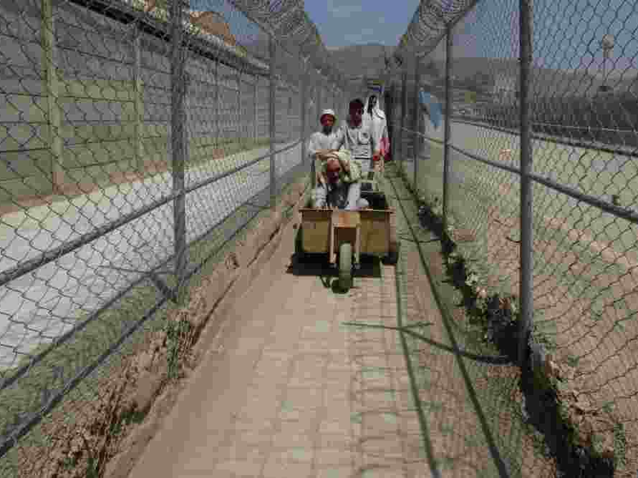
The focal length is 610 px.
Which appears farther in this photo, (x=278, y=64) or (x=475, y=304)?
(x=278, y=64)

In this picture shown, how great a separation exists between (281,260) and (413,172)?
627 cm

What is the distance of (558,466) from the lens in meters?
2.89

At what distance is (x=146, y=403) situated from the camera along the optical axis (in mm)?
3126

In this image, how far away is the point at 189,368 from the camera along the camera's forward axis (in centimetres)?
390

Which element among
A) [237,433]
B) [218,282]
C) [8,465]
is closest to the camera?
[8,465]

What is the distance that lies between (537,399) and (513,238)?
12.0 ft

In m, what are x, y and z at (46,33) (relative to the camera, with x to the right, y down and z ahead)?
(-2.29, -1.73, 5.06)

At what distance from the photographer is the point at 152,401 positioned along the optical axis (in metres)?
3.22

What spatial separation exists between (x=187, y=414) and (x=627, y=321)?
10.8ft

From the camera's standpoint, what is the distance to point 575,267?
612 cm

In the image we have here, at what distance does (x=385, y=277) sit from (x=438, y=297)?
852 millimetres

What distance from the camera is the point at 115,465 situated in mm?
2676

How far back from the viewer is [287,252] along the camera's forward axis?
7536 millimetres

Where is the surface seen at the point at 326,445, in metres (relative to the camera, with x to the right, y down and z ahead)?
(0.04, 1.07, 3.14)

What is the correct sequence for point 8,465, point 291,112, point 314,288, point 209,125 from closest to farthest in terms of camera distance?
point 8,465, point 314,288, point 209,125, point 291,112

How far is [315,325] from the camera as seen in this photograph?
498 centimetres

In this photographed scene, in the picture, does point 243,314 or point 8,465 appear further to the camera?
point 243,314

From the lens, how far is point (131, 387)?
9.66 feet

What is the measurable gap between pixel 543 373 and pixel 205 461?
73.3 inches

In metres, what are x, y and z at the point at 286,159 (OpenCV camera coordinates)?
(-0.60, -1.45, 11.07)

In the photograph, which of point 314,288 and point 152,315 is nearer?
point 152,315

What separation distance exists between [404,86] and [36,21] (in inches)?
339
